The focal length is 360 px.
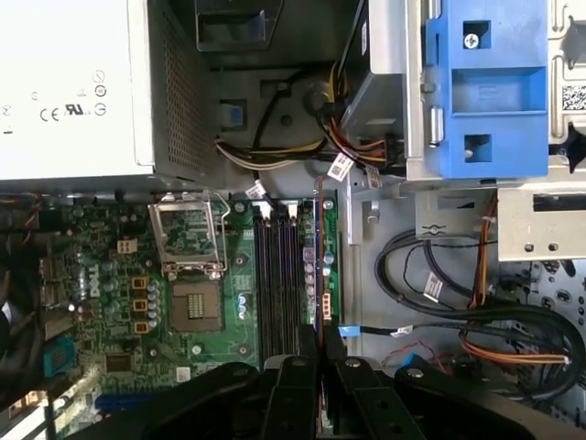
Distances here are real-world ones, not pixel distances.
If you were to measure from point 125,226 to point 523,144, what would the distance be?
10.93 inches

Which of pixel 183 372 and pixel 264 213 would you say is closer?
pixel 264 213

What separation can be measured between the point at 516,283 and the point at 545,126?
206 mm

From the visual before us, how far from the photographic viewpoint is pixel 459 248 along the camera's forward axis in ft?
1.006

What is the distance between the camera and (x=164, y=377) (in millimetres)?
303

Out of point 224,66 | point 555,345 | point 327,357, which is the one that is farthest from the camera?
point 224,66

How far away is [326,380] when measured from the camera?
129mm

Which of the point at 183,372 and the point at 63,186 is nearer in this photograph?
the point at 63,186

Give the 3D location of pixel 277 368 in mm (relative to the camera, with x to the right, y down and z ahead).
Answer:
(-5, 46, 117)

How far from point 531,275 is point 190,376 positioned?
0.950ft

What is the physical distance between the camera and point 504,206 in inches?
5.92

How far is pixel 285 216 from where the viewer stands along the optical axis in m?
0.283

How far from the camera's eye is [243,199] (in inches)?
11.93

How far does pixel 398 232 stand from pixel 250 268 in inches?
5.09

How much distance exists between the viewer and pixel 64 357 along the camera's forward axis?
0.292m

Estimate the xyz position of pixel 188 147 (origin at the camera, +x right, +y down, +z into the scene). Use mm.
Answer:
(-59, -43, 202)

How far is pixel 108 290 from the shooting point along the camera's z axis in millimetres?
290

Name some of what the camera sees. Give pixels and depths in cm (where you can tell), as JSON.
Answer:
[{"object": "blue-fronted drive cage", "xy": [485, 82], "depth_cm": 14.4}, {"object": "open processor socket", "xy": [197, 307], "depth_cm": 29.9}, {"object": "ram", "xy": [320, 276]}]
